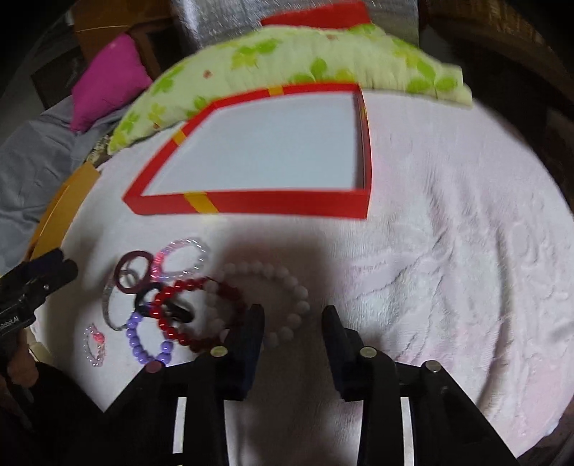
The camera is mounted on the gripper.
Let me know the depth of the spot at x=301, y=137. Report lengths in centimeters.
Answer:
Roughly 23 cm.
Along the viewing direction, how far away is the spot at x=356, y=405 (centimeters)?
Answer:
I'd estimate 10 cm.
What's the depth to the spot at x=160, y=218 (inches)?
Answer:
8 in, roughly.
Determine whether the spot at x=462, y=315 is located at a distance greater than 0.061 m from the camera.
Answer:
Yes
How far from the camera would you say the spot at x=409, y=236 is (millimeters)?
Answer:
It's about 146 mm away.
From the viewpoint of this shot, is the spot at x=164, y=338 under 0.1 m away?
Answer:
No
